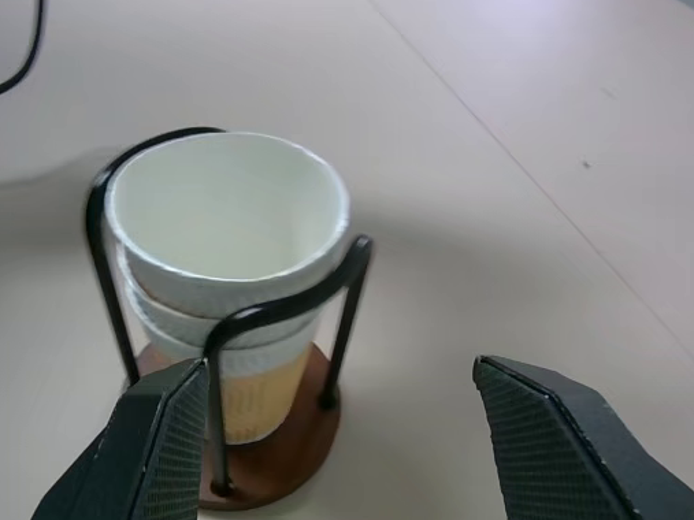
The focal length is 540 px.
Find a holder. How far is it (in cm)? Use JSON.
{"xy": [219, 496], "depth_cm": 22.9}
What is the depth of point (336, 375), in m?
0.234
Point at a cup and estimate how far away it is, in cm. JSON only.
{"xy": [229, 222], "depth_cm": 19.9}
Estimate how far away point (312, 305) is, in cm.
15.7
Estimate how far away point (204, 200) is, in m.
0.192
